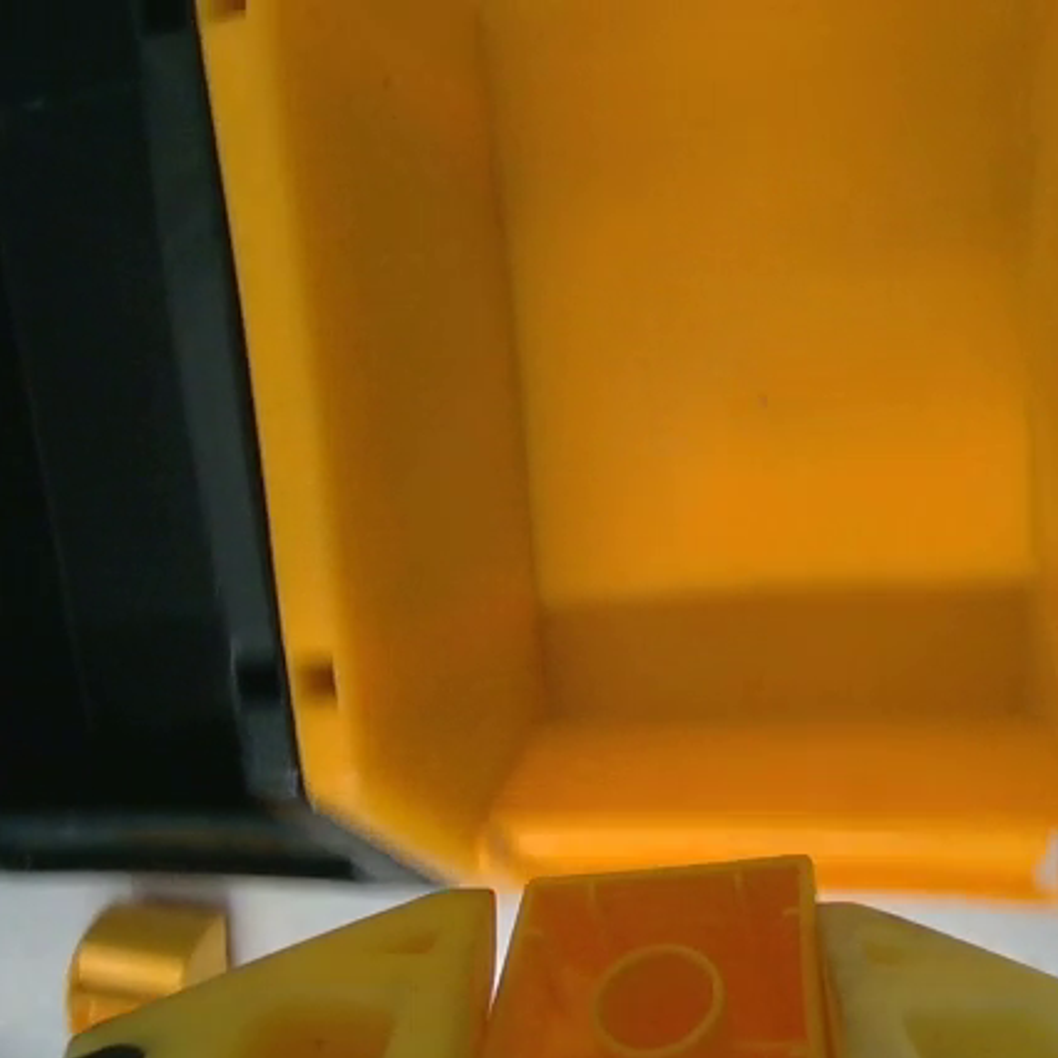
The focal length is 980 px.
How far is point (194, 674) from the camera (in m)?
0.230
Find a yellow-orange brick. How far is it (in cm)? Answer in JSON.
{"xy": [654, 1019], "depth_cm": 7.5}
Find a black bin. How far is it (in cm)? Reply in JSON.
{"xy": [28, 423], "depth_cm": 22.6}
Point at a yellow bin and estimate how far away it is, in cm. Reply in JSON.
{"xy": [376, 497], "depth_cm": 14.2}
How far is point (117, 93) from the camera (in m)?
0.207
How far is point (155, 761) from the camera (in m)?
0.226
